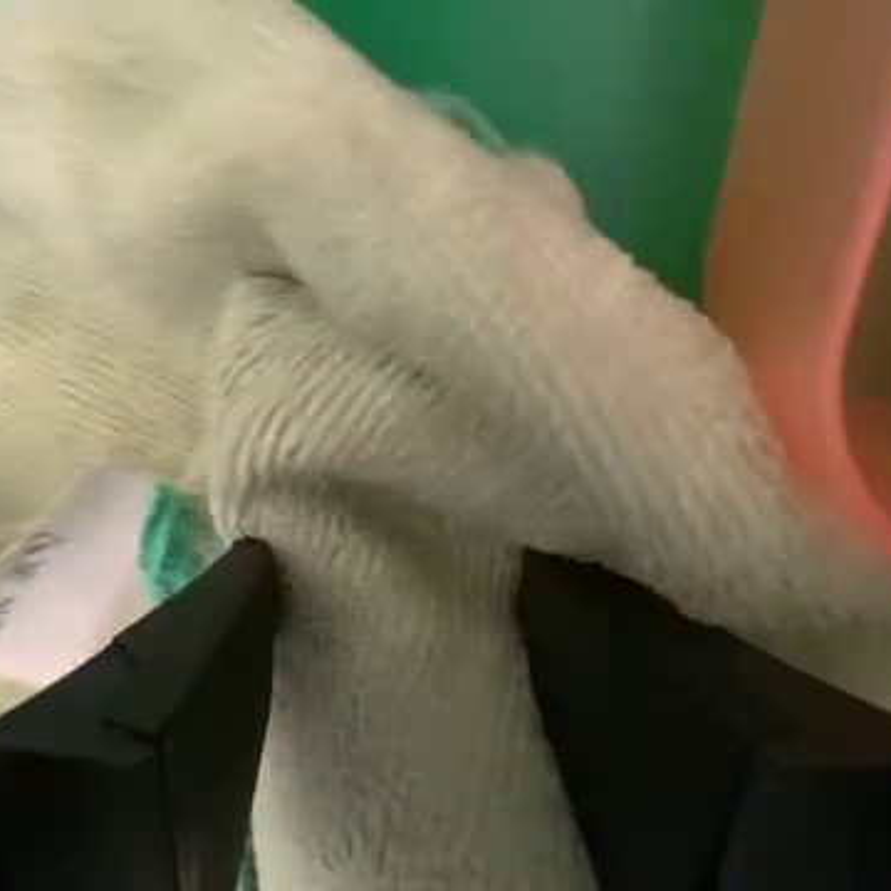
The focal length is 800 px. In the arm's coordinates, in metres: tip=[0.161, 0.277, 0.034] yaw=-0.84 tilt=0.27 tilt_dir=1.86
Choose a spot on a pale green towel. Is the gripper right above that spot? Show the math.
Pale green towel: pixel (357, 399)
Spot straight below the gripper: (406, 580)
Gap right in the picture: about -0.006 m
Gap up in the picture: about 0.025 m
Picture right, in the arm's axes = (cos(yaw), sin(yaw)) = (cos(-0.84), sin(-0.84)) = (0.667, -0.745)
Picture up, in the arm's axes = (-sin(yaw), cos(yaw)) = (0.745, 0.667)
Move = gap right * picture right + gap up * picture up = -0.006 * (0.667, -0.745) + 0.025 * (0.745, 0.667) = (0.015, 0.021) m
Target = tip + move = (0.161, 0.277) + (0.015, 0.021) = (0.176, 0.298) m
Distance to move = sqrt(0.015^2 + 0.021^2) = 0.026 m
Lined up (within 0.02 m)? 0.026 >= 0.02, so no
